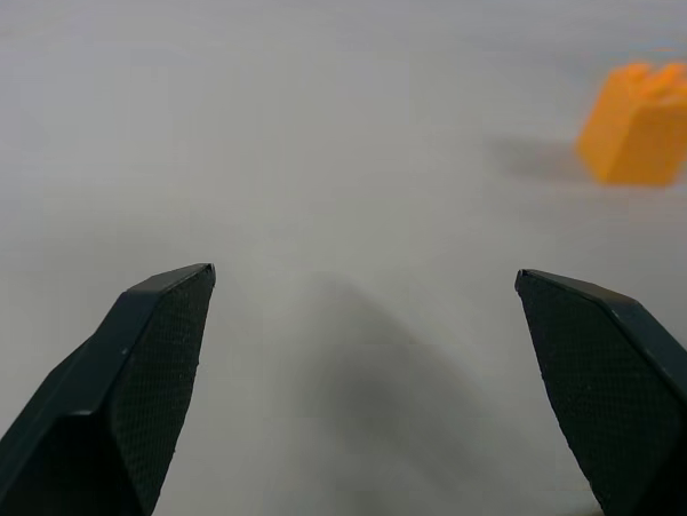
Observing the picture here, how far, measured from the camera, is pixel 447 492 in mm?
97

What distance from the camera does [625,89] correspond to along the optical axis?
7.26 inches

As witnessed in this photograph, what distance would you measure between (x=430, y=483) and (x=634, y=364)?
5.2 cm

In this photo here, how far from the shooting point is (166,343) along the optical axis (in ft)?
0.237

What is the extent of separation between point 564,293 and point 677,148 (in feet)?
0.464

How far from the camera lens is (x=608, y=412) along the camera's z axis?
70 millimetres

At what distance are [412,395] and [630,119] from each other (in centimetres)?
14.6

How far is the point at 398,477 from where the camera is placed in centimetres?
9.9

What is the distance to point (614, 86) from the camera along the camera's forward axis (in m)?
0.192

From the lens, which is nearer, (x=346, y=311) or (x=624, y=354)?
(x=624, y=354)

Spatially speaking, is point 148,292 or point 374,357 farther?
point 374,357

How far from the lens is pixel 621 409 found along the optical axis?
6.7 centimetres

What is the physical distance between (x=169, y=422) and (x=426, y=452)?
5.9cm

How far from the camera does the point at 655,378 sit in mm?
62

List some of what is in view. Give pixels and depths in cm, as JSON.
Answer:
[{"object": "orange-yellow cube", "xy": [640, 120], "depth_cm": 17.7}]

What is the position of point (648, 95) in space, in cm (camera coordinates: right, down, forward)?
(11.7, -6.2, 17.2)

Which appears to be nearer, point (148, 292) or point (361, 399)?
point (148, 292)

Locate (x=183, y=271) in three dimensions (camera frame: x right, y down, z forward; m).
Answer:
(-0.033, 0.003, 0.093)
